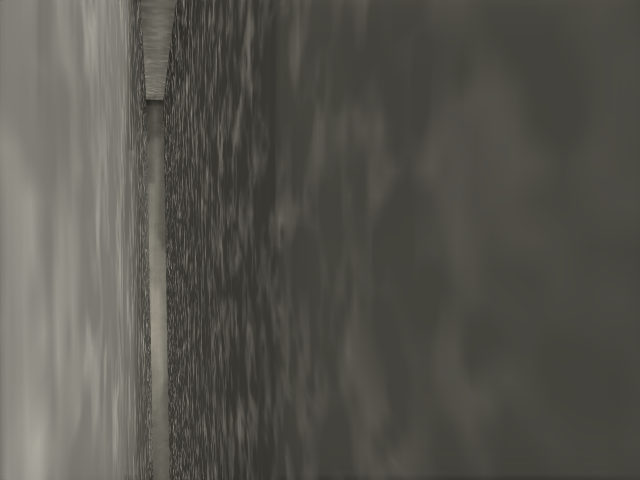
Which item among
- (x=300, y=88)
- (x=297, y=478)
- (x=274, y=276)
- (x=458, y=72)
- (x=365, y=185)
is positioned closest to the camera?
(x=458, y=72)

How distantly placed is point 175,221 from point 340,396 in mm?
1919

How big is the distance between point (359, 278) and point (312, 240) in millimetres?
74

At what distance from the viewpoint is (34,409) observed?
0.103 metres

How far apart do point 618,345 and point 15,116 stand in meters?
0.108

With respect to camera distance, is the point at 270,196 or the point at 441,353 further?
the point at 270,196

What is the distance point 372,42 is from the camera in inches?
8.74

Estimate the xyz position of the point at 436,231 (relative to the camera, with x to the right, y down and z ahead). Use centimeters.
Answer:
(3.4, -0.2, 17.5)

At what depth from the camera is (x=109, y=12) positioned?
1.058ft

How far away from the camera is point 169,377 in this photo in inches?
133.69

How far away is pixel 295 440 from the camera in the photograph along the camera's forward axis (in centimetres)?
35.6

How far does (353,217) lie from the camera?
24.7cm

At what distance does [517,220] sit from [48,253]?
101 millimetres

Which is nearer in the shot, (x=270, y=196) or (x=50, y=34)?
(x=50, y=34)

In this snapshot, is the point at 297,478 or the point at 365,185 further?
the point at 297,478

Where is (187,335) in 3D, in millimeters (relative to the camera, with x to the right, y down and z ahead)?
(-329, 237, 1487)

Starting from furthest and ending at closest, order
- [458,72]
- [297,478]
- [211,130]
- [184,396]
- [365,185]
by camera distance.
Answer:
[184,396] > [211,130] > [297,478] > [365,185] > [458,72]

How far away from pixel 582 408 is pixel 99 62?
0.224m

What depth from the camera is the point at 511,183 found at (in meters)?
0.138

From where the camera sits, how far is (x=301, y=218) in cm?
33.2

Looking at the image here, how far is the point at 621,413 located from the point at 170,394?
3.353m

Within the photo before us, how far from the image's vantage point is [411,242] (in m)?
0.192

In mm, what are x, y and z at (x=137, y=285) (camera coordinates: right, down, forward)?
(-242, 60, 794)
